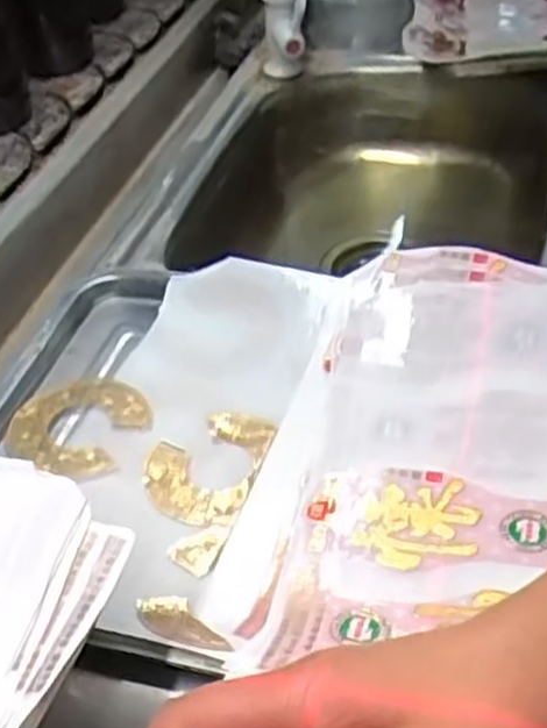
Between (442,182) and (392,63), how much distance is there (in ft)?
0.524

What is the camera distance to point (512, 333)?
54.6cm

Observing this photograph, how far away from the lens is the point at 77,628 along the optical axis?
0.350m

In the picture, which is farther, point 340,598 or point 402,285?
point 402,285

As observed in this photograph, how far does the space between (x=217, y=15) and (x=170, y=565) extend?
754 mm

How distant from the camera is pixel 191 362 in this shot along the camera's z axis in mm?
580

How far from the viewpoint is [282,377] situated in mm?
552

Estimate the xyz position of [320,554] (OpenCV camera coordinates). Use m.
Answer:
(0.024, 0.098, 0.448)

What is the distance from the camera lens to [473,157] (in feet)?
2.862

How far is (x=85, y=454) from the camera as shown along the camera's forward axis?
520mm

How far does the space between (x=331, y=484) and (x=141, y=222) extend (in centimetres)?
33.7

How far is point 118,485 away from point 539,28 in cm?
69.9

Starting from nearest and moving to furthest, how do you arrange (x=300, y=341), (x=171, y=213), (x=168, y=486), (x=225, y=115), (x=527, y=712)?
1. (x=527, y=712)
2. (x=168, y=486)
3. (x=300, y=341)
4. (x=171, y=213)
5. (x=225, y=115)

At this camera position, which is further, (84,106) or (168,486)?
(84,106)

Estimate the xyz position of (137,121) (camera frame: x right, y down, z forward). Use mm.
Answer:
(-163, -290, 1083)

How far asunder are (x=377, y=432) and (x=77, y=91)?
0.539 m

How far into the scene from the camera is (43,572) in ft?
1.223

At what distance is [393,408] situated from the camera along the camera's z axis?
1.721 ft

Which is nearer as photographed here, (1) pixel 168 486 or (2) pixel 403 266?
(1) pixel 168 486

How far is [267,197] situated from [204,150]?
0.524ft

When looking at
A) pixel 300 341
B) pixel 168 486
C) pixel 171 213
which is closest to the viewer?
pixel 168 486

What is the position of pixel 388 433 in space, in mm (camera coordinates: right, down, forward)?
(66, 41, 511)

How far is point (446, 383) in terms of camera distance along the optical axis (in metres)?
0.532
